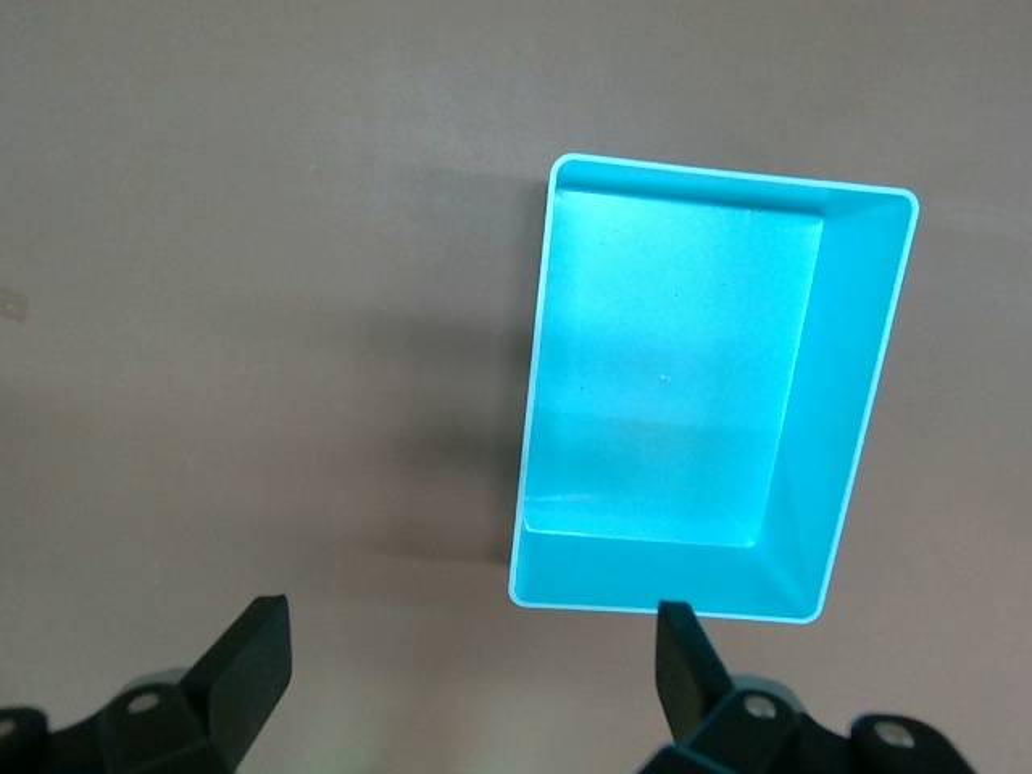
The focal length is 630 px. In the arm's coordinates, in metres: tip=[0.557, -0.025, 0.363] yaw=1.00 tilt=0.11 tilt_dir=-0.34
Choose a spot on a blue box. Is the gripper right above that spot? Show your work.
Blue box: at (718, 305)
Spot straight below the gripper: (491, 366)
Gap right in the image ≈ 0.188 m
Gap up in the image ≈ 0.047 m
Image right, in the arm's axes = (cos(yaw), sin(yaw)) = (cos(1.00), sin(1.00)) = (0.540, 0.841)
Image up, in the arm's axes = (-sin(yaw), cos(yaw)) = (-0.841, 0.540)
Move = gap right * image right + gap up * image up = 0.188 * (0.540, 0.841) + 0.047 * (-0.841, 0.540) = (0.062, 0.183) m
Target = tip + move = (0.557, -0.025) + (0.062, 0.183) = (0.619, 0.158) m
Distance to move = sqrt(0.062^2 + 0.183^2) = 0.193 m
Lined up (within 0.02 m)? 0.193 >= 0.02, so no
